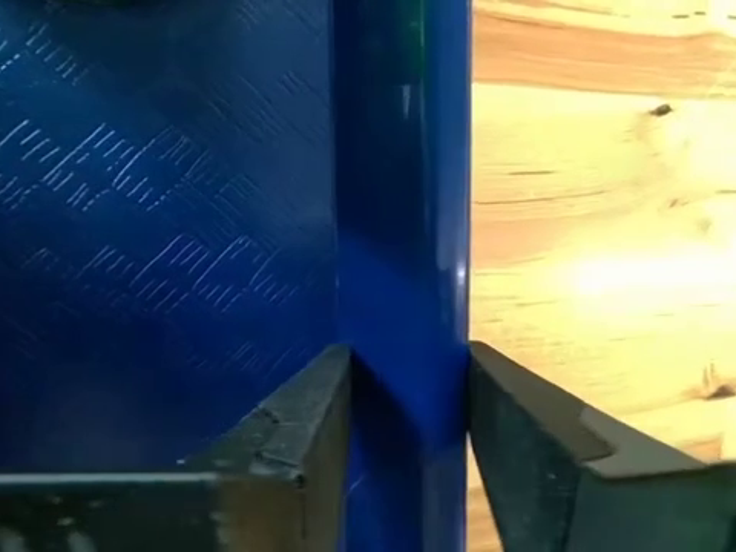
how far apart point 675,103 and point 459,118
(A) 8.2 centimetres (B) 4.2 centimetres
A
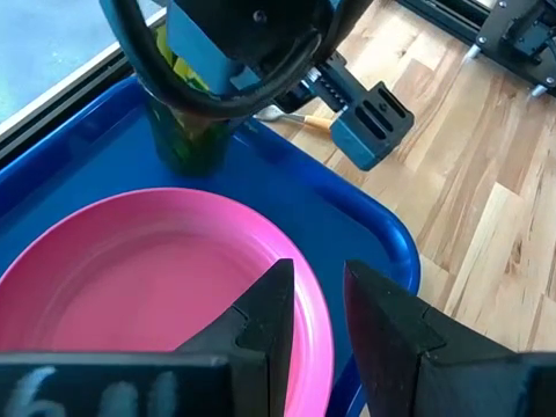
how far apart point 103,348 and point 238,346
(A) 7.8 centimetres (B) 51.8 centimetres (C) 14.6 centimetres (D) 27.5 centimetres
D
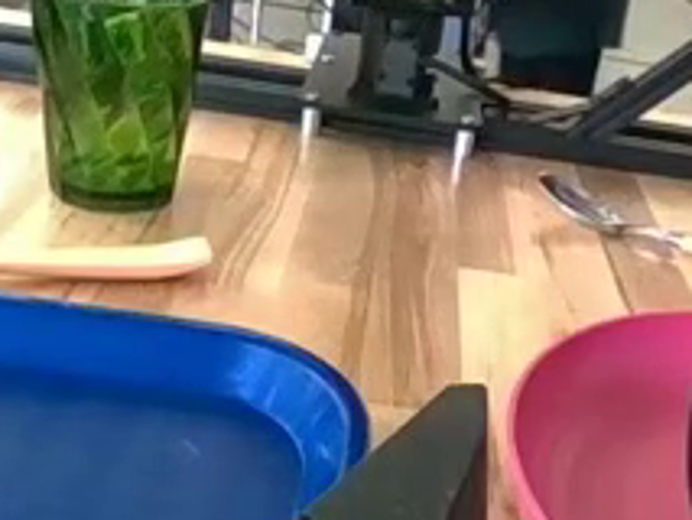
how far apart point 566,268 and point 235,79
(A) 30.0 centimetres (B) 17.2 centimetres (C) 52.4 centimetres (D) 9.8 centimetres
A
